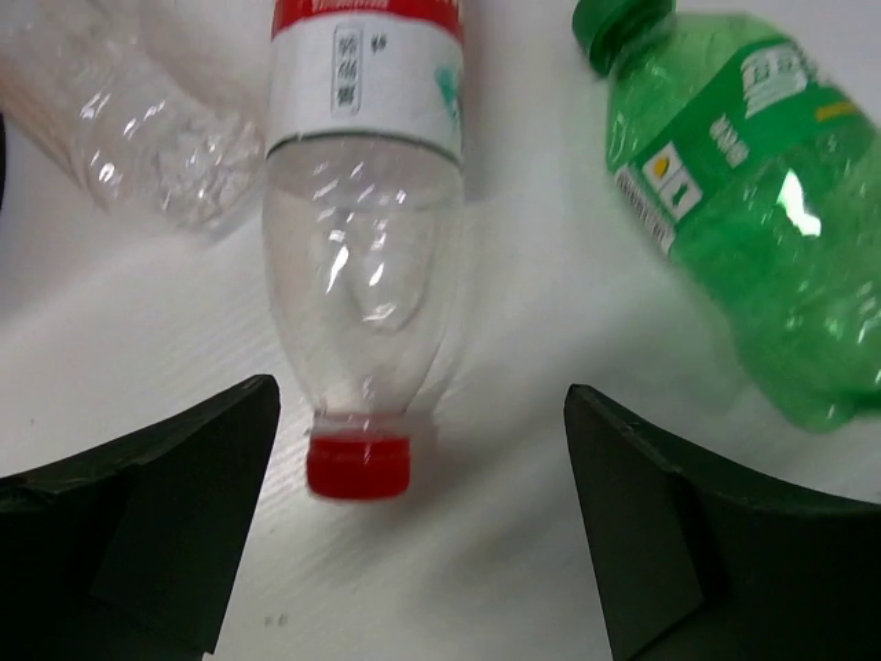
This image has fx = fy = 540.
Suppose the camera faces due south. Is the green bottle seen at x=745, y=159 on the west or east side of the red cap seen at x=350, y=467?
west
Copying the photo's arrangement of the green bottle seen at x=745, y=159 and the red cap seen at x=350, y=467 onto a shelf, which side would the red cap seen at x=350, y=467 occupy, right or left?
left
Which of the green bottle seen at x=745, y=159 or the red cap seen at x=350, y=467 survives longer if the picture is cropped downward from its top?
the red cap
